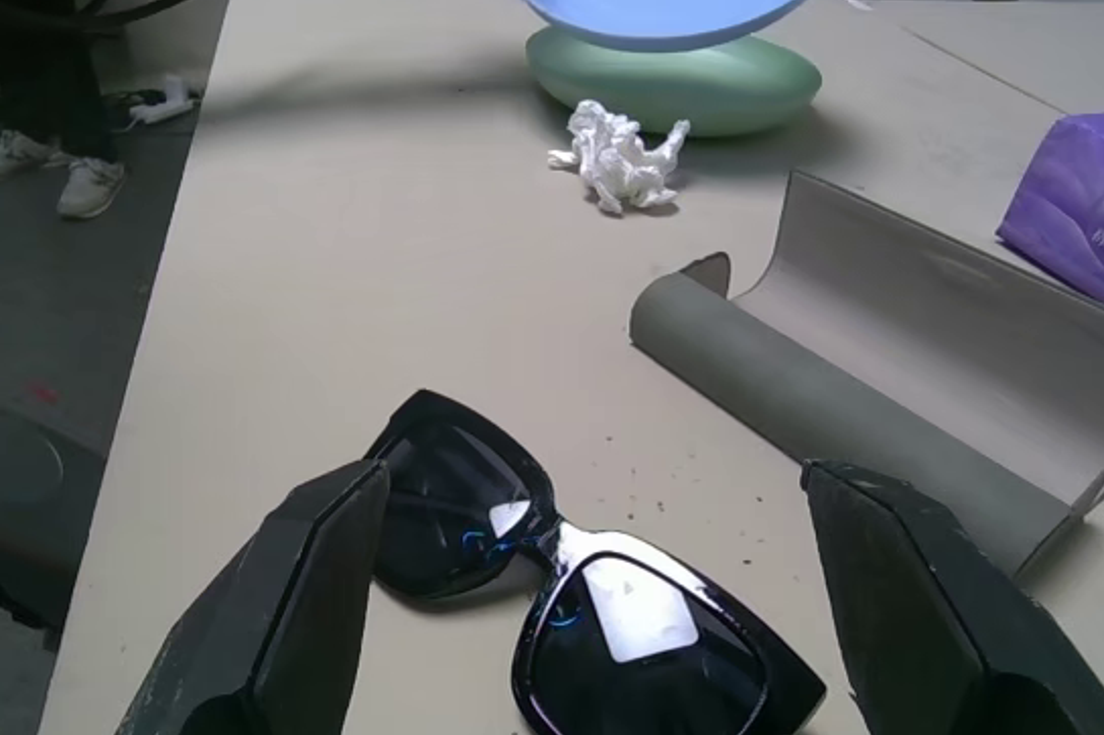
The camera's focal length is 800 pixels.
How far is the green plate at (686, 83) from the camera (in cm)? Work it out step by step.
Real size ≈ 16.3 cm
Endpoints: (535, 76), (816, 90)
Size in pixels = √((816 − 535)² + (90 − 76)²) = 281 px
Distance = focal length × real size / size in pixels = 800 × 16.3 / 281 = 46.4 cm
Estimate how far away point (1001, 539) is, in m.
0.215
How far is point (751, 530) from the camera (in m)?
0.233
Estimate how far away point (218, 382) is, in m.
0.261
